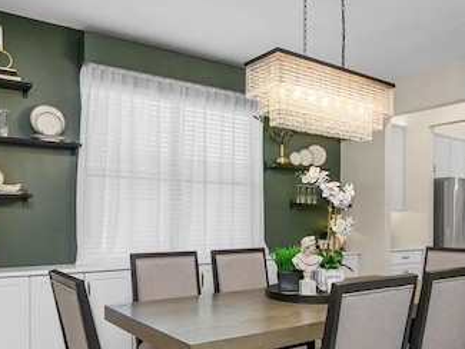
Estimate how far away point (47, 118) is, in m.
3.727
